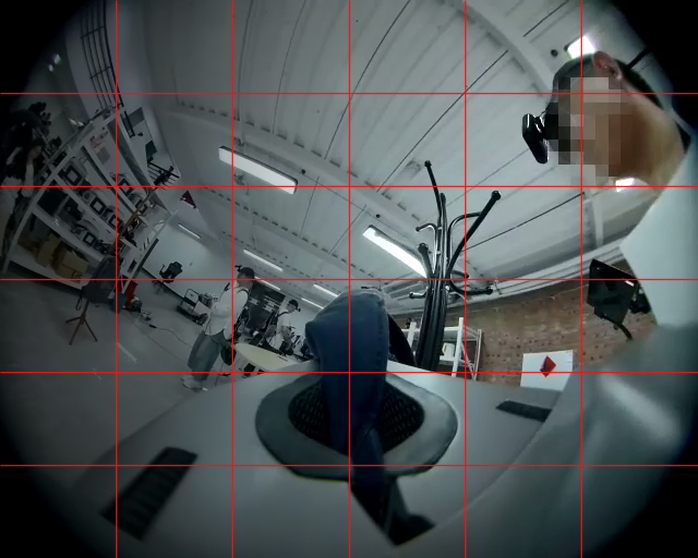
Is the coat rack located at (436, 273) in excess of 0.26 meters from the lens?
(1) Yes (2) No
(1)

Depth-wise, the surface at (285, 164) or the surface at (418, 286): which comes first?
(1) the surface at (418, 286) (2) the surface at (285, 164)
(2)

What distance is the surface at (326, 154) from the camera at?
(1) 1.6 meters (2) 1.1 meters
(1)

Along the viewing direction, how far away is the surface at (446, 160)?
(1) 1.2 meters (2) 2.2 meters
(1)

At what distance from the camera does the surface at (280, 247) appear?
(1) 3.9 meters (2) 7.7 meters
(1)

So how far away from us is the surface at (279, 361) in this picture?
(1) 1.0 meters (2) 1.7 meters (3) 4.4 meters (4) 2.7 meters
(2)

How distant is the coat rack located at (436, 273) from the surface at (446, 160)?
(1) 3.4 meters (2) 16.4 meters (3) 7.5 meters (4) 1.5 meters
(4)

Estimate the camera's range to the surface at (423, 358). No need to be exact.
0.3 meters

